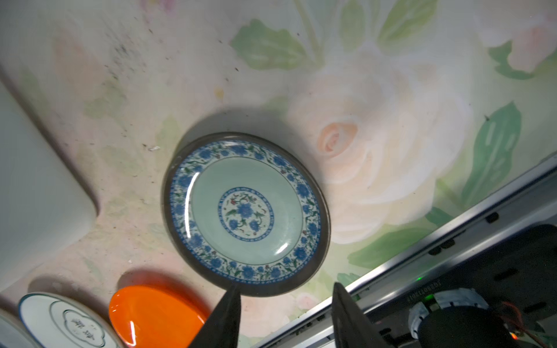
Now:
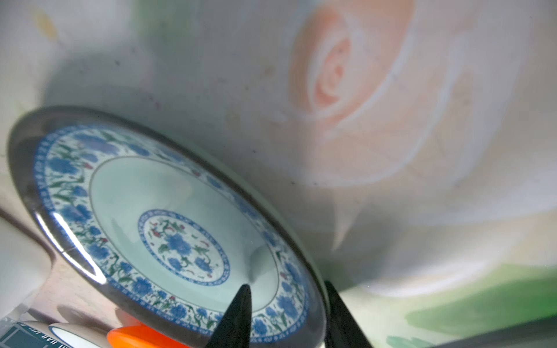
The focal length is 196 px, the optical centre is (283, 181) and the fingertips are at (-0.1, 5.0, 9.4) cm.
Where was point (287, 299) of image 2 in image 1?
[301, 248]
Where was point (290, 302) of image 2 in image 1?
[302, 250]
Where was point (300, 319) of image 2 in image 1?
[307, 259]
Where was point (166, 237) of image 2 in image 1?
[239, 204]
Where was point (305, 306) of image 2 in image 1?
[314, 248]
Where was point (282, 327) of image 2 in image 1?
[292, 268]
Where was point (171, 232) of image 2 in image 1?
[245, 202]
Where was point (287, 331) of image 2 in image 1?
[296, 270]
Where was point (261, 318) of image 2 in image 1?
[277, 266]
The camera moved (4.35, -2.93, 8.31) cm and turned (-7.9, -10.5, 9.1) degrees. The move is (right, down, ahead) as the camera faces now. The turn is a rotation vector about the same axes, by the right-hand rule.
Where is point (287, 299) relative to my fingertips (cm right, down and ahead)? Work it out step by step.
Same point in image 1: (301, 248)
Lens distortion: small
Without the rotation = (301, 248) rotated by (7.9, 10.5, -9.1) degrees = (345, 214)
Shift in y = 214 - 299 = -85 px
Pixels from centre = 214 - 181 = 33 px
Depth = (focal length × move down - pixels from centre × move ahead) / shift = (196 × (-2.93) - 33 × 8.31) / (-85) = (-574.28 - 274.23) / (-85) = -848.51 / (-85) = 10.0 cm
Right of the camera ≈ 0.2 cm
Down from the camera ≈ 5.6 cm
From the fingertips = (right, down, depth) - fingertips = (0.2, 5.6, 10.0) - (-0.1, 5.0, 9.4) = (0.3, 0.6, 0.6) cm
Between the fingers? yes
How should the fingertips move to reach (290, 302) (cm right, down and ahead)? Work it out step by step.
Same point in image 1: (302, 250)
Lens distortion: small
Without the rotation = (302, 250) rotated by (7.9, 10.5, -9.1) degrees = (347, 216)
Shift in y = 216 - 302 = -86 px
Pixels from centre = 216 - 181 = 35 px
Depth = (focal length × move down - pixels from centre × move ahead) / shift = (196 × (-2.93) - 35 × 8.31) / (-86) = (-574.28 - 290.85) / (-86) = -865.13 / (-86) = 10.1 cm
Right of the camera ≈ 0.3 cm
Down from the camera ≈ 5.8 cm
From the fingertips = (right, down, depth) - fingertips = (0.3, 5.8, 10.1) - (-0.1, 5.0, 9.4) = (0.4, 0.8, 0.7) cm
Between the fingers? yes
